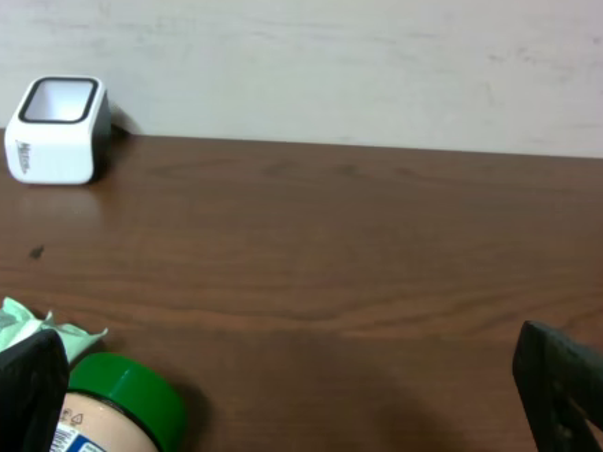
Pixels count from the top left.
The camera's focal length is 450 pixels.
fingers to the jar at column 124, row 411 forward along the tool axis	6.7 centimeters
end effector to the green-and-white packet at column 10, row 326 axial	13.9 centimeters
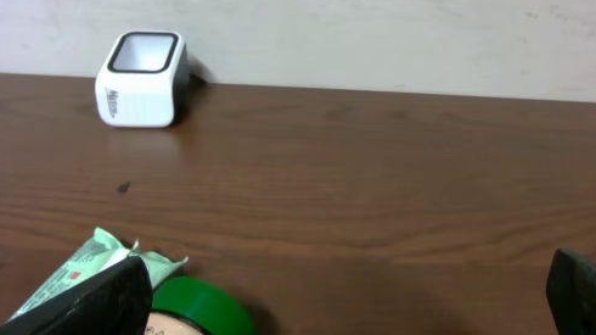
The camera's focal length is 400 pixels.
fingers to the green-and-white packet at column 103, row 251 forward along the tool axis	14.5 centimeters
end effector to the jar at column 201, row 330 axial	6.7 centimeters
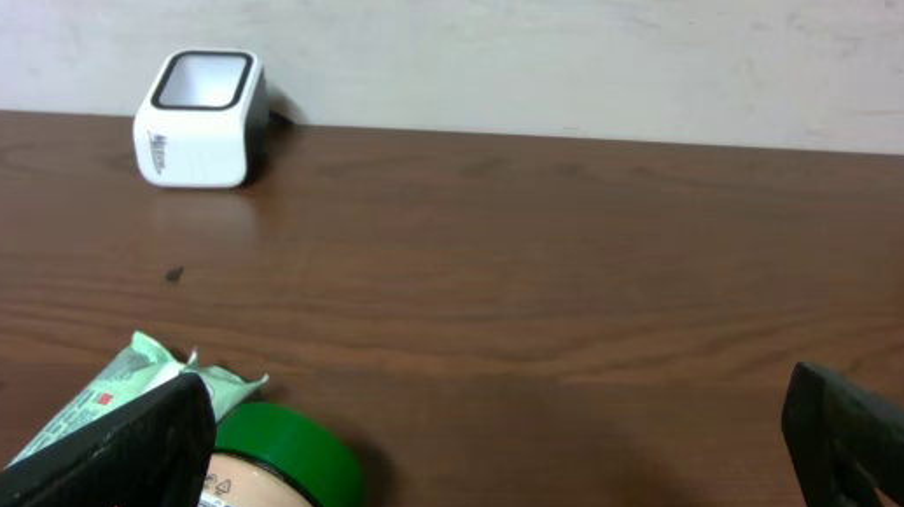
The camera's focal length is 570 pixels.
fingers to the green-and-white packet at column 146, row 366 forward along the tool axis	14.9 centimeters
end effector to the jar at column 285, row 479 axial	6.7 centimeters
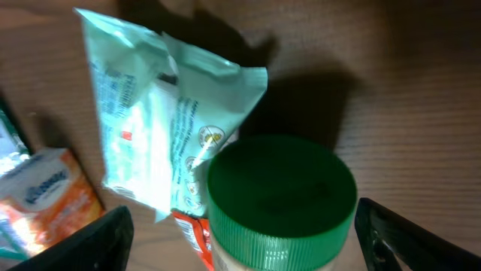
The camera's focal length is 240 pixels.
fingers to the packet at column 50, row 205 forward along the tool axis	5.8 centimeters
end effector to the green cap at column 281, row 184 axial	1.2 centimeters
